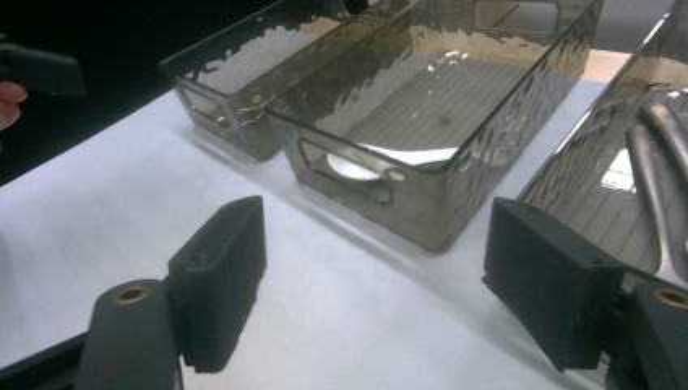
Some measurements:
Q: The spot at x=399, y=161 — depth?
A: 19.1 centimeters
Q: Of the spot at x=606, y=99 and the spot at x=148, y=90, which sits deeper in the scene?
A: the spot at x=148, y=90
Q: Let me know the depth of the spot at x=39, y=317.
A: 27.1 centimeters
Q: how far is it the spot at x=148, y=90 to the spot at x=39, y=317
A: 38.5 centimeters
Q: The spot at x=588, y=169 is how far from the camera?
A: 24.6 centimeters
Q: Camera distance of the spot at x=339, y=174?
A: 26.4 centimeters
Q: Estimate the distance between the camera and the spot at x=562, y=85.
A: 28.9 centimeters
